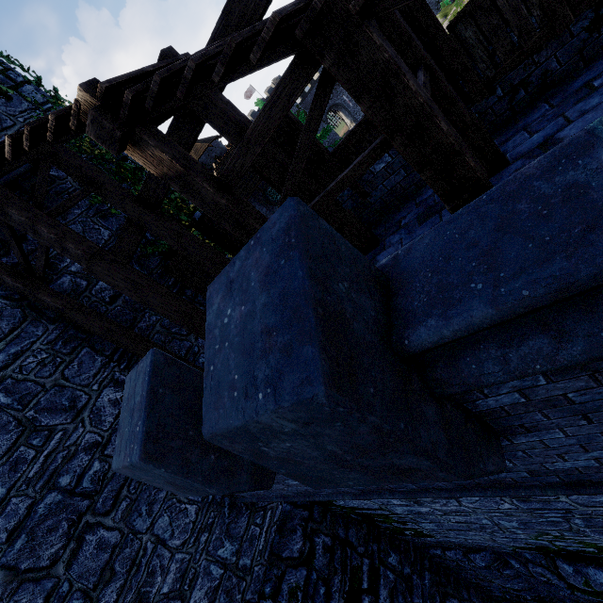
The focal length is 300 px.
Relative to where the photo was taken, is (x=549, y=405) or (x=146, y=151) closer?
(x=549, y=405)

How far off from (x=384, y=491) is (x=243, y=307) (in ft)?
11.6

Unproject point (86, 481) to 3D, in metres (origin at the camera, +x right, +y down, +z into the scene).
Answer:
(-4.03, 3.38, 5.64)

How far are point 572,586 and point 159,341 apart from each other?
439 inches

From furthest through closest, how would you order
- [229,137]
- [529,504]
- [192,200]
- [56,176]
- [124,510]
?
[56,176], [124,510], [529,504], [229,137], [192,200]

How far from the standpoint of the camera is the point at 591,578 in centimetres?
637

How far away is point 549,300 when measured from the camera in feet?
4.58

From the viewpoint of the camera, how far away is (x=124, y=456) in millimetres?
3758

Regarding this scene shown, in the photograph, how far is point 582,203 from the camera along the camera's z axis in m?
1.44

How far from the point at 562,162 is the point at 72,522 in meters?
8.09

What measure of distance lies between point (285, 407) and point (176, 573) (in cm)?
691

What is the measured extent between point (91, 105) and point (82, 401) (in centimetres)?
554

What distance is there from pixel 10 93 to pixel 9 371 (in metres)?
6.94

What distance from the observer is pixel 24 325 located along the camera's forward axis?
5.95 m

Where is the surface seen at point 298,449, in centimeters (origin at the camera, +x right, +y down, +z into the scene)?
(-2, 97, 197)

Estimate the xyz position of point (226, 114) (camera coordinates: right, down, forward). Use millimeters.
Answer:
(-1009, -2520, 4062)

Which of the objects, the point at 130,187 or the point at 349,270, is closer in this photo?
the point at 349,270

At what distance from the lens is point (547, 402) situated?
194cm

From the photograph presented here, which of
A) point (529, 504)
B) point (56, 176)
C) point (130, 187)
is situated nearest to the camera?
point (529, 504)

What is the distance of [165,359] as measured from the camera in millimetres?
3959

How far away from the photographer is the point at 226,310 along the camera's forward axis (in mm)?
2389

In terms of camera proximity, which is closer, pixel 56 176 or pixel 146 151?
pixel 146 151

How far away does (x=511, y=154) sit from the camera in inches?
147
